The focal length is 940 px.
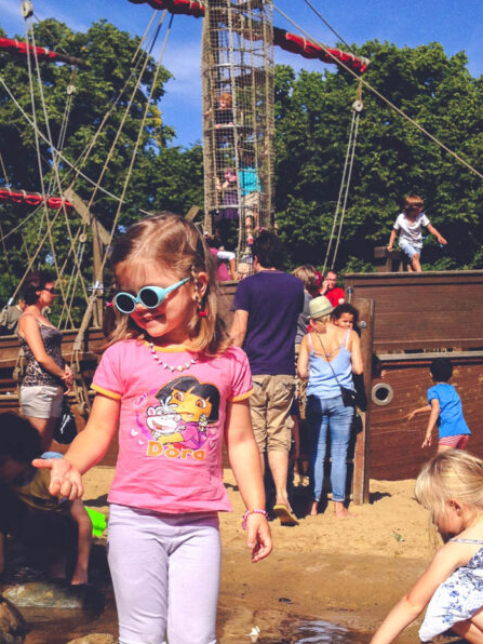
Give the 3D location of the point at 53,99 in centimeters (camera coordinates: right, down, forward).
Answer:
(-716, -843, 3592)

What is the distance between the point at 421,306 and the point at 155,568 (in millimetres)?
6959

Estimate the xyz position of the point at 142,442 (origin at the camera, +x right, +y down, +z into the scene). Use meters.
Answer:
(-0.32, 0.39, 2.99)

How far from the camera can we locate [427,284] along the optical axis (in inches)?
376

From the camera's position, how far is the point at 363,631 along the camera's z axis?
16.4 ft

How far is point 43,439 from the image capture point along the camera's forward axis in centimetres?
759

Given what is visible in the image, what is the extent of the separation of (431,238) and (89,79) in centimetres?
1463

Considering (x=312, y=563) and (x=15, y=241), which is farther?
(x=15, y=241)

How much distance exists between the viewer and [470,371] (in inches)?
381

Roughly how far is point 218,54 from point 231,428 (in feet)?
54.3

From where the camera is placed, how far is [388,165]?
1343 inches

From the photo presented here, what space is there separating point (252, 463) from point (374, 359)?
6.05 metres

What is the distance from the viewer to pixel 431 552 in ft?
21.6

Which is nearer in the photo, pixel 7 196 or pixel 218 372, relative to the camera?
pixel 218 372

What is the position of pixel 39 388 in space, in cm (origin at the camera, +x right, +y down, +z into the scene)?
(-164, 54, 754)

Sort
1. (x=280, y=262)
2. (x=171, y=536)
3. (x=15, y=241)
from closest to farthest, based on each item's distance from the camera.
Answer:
1. (x=171, y=536)
2. (x=280, y=262)
3. (x=15, y=241)

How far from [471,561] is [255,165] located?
1532 cm

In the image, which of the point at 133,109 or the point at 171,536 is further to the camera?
the point at 133,109

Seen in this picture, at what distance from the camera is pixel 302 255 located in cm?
3553

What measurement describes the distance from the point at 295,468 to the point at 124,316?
6492 mm

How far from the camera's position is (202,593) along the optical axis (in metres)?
2.98

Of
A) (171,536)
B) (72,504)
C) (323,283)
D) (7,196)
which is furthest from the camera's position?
(7,196)

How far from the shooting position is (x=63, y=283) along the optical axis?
22.1 meters
